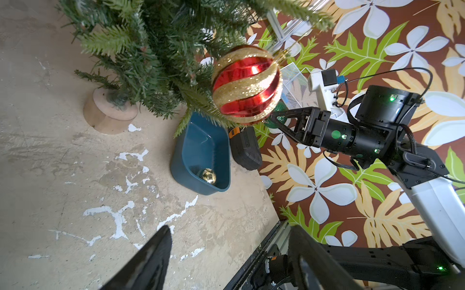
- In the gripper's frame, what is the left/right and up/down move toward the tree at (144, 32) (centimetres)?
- You'd move 8.8 centimetres left and 10.8 centimetres up.
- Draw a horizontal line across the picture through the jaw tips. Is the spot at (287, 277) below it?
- Yes.
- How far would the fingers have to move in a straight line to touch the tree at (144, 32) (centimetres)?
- Roughly 19.0 centimetres.
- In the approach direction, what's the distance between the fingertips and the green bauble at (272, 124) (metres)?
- About 0.262 metres along the axis.
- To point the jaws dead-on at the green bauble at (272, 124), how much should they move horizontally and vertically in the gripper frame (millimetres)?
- Go 86 millimetres right and 34 millimetres down.
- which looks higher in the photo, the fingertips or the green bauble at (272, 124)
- In the photo, the green bauble at (272, 124) appears higher than the fingertips.
